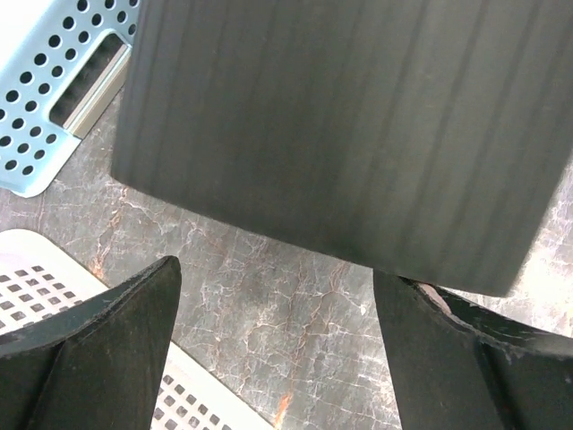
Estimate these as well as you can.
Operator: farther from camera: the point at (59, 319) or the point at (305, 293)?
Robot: The point at (305, 293)
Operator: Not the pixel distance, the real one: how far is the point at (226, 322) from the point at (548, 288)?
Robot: 22.7 cm
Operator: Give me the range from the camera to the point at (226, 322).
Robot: 28.1 cm
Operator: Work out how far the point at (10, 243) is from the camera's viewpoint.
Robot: 29.1 cm
